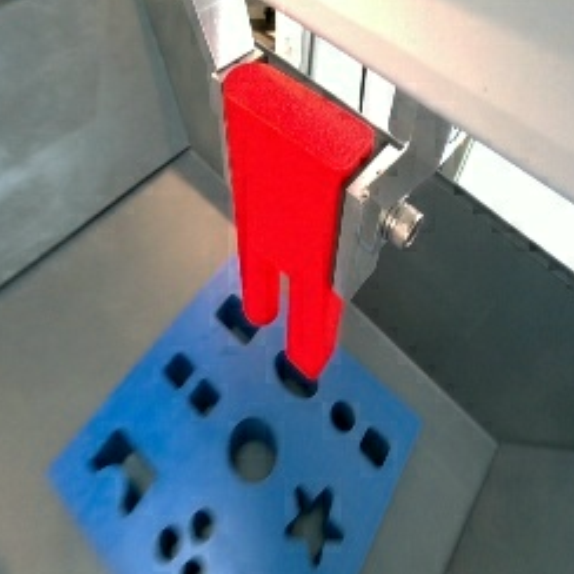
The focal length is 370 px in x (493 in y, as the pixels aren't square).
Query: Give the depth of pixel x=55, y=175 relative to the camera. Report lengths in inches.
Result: roughly 17.7 inches
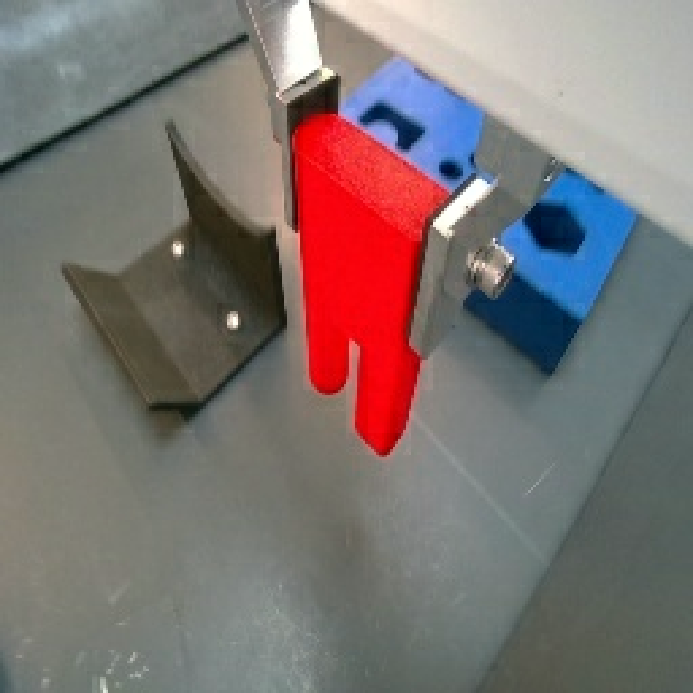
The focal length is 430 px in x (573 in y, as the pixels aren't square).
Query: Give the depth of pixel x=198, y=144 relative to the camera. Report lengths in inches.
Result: roughly 16.5 inches
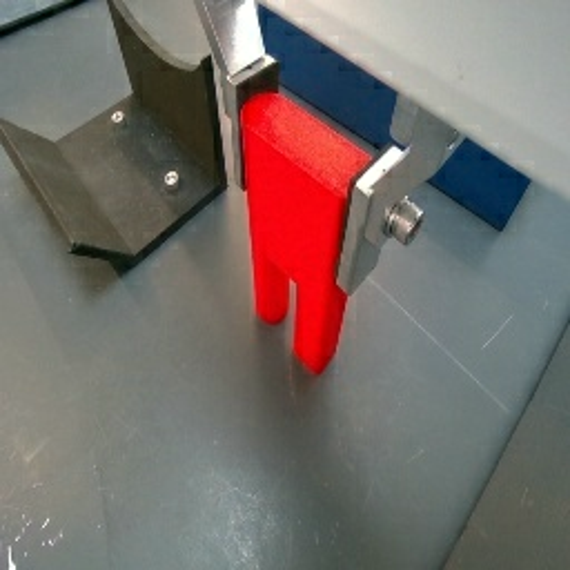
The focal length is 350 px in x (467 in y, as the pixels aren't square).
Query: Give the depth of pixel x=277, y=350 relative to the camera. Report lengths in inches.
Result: roughly 7.9 inches
